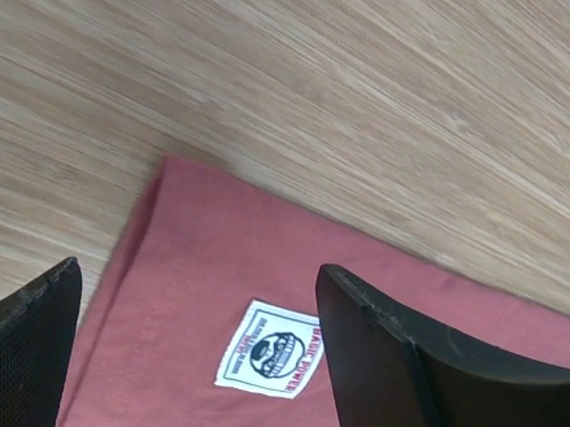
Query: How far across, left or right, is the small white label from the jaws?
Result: 0.029 metres to the right
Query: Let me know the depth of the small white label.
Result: 0.213 metres
